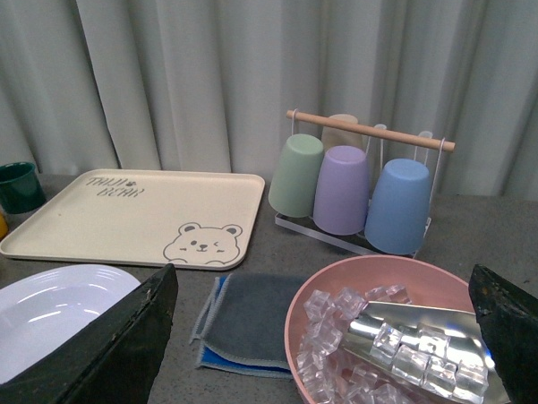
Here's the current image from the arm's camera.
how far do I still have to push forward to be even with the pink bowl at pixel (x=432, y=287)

199mm

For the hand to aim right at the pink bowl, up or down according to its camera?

down

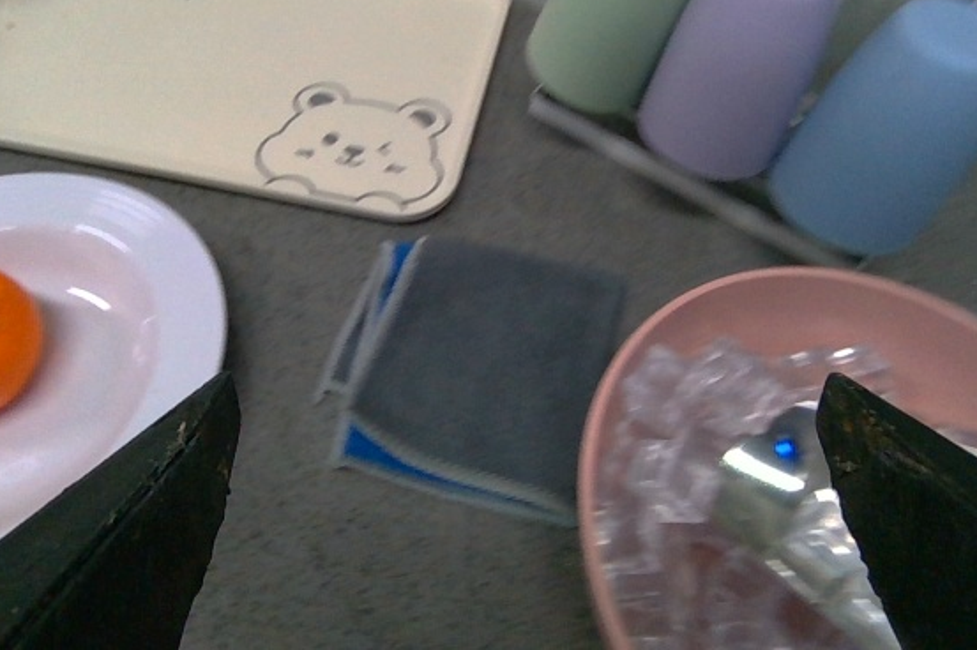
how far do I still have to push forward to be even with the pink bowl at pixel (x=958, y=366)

138mm

